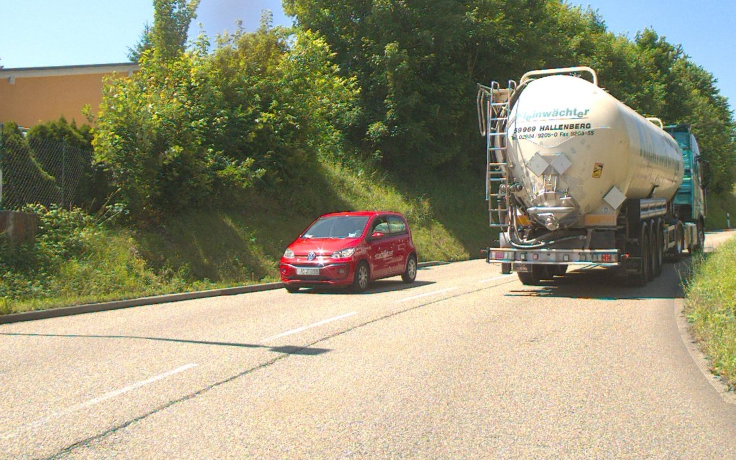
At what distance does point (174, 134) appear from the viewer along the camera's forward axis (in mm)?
19364

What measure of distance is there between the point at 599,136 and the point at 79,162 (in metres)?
9.89

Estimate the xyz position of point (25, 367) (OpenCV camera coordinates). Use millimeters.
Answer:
(-3510, 1343, 9203)

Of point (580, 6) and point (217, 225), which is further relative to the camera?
point (580, 6)

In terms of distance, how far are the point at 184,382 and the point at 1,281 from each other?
265 inches

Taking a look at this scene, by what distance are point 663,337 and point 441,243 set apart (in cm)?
1845

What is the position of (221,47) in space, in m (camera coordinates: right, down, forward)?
(-4.11, -4.86, 24.51)

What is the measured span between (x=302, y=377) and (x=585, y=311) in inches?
246

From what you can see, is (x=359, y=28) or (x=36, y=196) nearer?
(x=36, y=196)

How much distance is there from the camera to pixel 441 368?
8.85m

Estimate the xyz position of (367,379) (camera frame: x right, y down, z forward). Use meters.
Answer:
(0.00, 1.35, 8.43)

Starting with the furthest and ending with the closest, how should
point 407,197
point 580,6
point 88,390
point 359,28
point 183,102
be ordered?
point 580,6, point 359,28, point 407,197, point 183,102, point 88,390

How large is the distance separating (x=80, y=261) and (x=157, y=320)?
3.38 m

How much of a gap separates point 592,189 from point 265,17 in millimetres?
12479

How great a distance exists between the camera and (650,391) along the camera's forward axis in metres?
7.60

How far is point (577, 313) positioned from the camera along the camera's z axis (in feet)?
42.7

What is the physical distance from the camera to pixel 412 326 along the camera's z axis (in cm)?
1196

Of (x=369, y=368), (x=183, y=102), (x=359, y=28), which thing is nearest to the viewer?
(x=369, y=368)

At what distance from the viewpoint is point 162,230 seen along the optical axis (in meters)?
18.5

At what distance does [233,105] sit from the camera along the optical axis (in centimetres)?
2264

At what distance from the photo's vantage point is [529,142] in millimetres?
14992

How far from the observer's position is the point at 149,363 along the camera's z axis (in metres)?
9.41

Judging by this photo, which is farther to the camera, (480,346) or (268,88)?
(268,88)
